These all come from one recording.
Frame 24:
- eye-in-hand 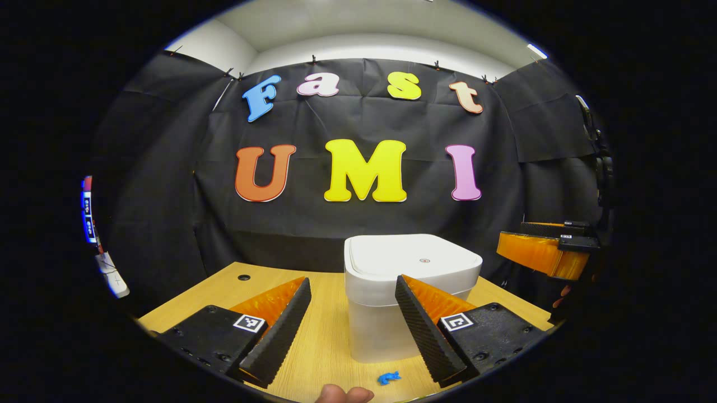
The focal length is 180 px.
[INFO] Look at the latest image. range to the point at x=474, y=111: 684 mm.
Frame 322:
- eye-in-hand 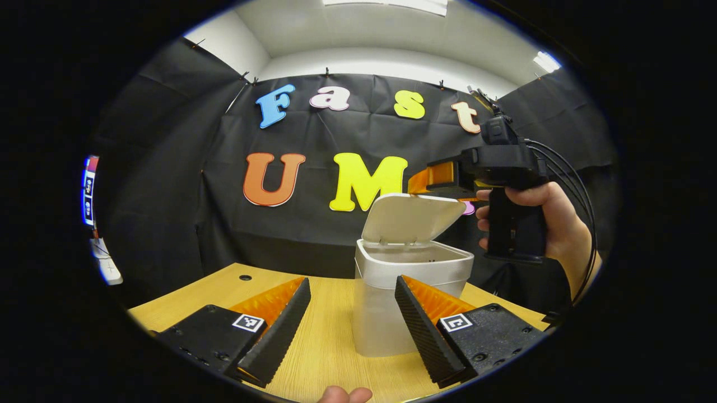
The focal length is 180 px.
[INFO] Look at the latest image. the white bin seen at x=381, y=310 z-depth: 215 mm.
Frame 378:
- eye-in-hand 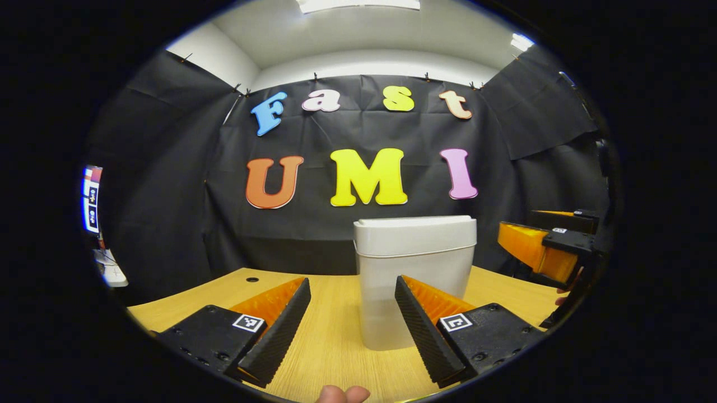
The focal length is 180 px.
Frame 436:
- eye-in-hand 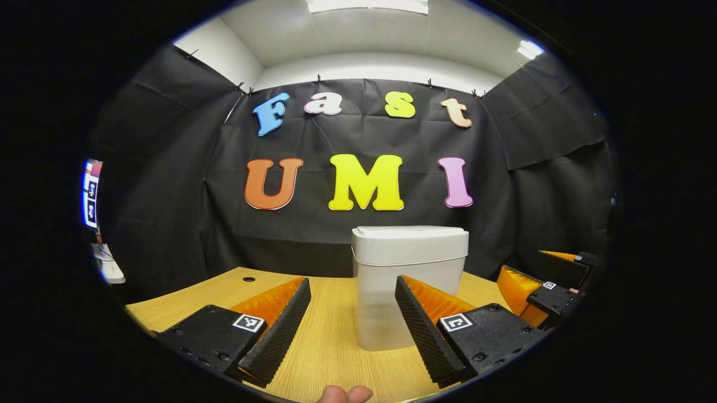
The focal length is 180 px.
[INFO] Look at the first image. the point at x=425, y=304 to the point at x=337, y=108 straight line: 864 mm.
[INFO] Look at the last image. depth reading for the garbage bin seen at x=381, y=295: 224 mm.
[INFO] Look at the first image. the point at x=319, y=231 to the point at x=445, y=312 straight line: 664 mm.
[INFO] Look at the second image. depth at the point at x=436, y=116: 827 mm.
